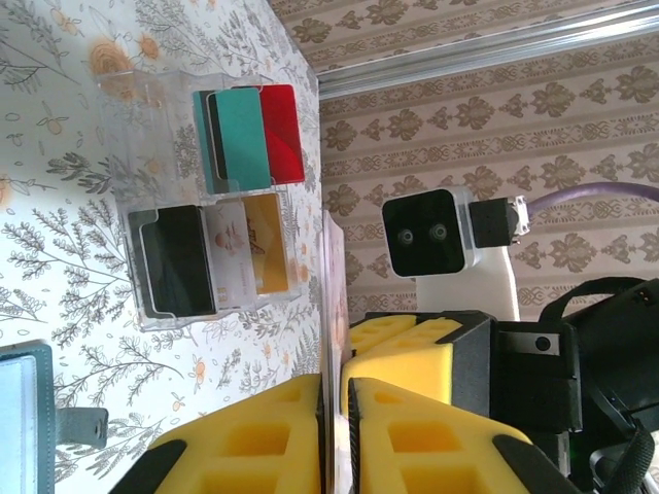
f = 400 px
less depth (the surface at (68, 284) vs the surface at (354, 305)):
the surface at (68, 284)
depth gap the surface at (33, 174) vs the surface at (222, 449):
17.7cm
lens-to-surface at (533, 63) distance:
74.1cm
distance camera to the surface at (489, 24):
70.9cm
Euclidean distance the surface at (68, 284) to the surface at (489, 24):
76.5cm
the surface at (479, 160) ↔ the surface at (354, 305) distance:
36.0cm
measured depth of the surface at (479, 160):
74.5cm
